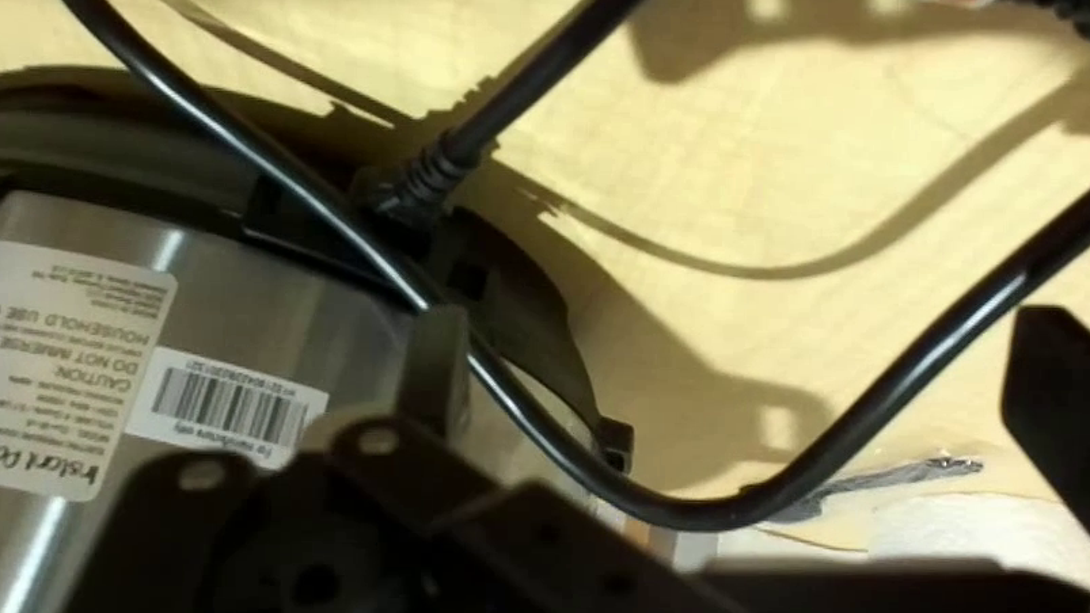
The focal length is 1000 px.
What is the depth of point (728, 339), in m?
0.343
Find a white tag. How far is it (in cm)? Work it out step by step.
Location: (216, 407)
Opposite edges: (139, 388), (303, 429)
Apparent size = sqrt((303 - 139)^2 + (429 - 388)^2) = 169 px
Physical size ≈ 3.6 cm
Depth = focal length * physical size / apparent size = 1000 * 3.6 / 169 = 21.3 cm
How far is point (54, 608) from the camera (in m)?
0.198
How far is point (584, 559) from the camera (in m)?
0.089
